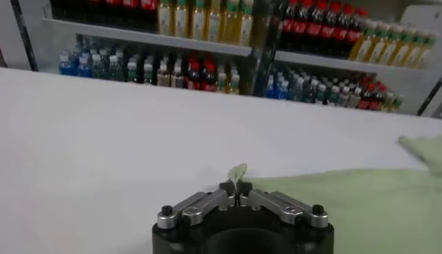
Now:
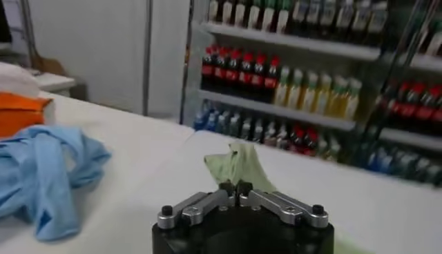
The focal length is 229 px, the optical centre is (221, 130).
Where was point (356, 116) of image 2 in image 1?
[251, 40]
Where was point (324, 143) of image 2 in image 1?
[224, 75]
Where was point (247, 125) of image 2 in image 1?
[132, 64]
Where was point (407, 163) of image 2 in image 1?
[302, 85]
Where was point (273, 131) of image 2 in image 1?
[164, 68]
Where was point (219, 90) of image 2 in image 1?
[82, 19]
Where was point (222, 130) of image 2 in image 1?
[101, 75]
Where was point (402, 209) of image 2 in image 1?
[267, 136]
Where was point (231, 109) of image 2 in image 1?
[112, 45]
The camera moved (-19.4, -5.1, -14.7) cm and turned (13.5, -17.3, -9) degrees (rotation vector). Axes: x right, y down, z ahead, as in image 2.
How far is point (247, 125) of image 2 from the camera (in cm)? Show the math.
Match in image 1: (132, 64)
Lens distortion: small
Corrected for the turn = (132, 64) rotated by (-13.5, 17.3, 9) degrees = (213, 115)
Parallax in x = 213 − 247 = -34 px
Pixels from centre = 213 − 221 = -8 px
Depth = (focal length × move right − pixels from centre × move ahead) ÷ parallax = (229 × (-19.4) − (-8) × (-14.7)) ÷ (-34) = (-4442.6 − 117.6) ÷ (-34) = -4560.2 ÷ (-34) = 134.1 cm
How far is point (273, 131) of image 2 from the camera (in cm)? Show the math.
Match in image 1: (164, 68)
Lens distortion: small
Corrected for the turn = (164, 68) rotated by (-13.5, 17.3, 9) degrees = (241, 122)
Parallax in x = 241 − 273 = -32 px
Pixels from centre = 241 − 221 = 20 px
Depth = (focal length × move right − pixels from centre × move ahead) ÷ parallax = (229 × (-19.4) − 20 × (-14.7)) ÷ (-32) = (-4442.6 − (-294)) ÷ (-32) = -4148.6 ÷ (-32) = 129.6 cm
